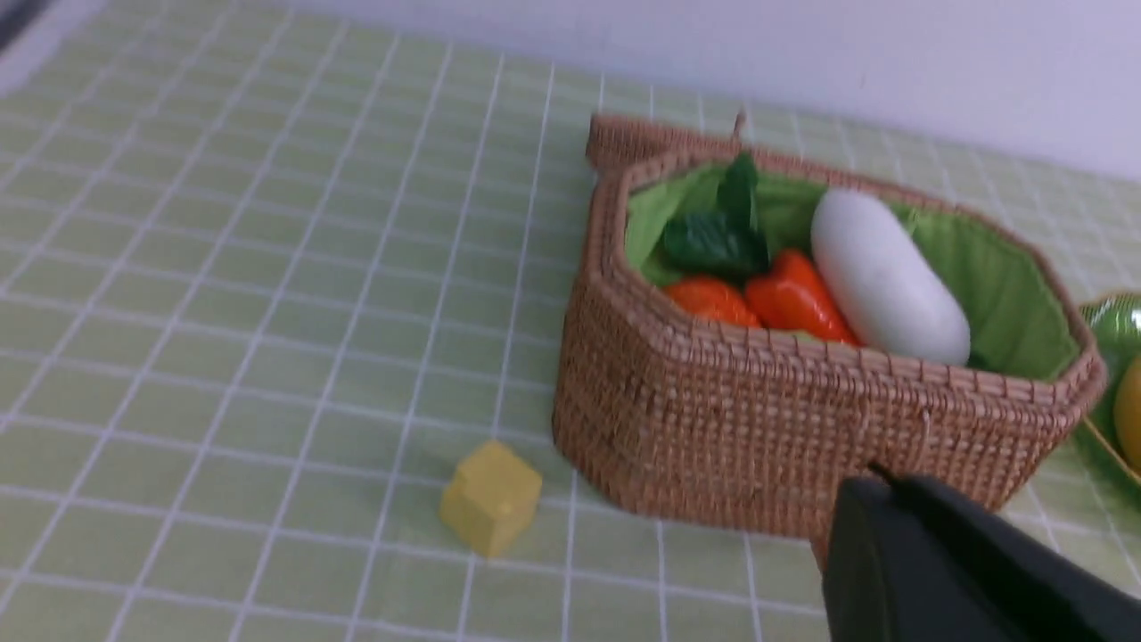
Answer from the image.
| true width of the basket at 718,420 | 9.3 in |
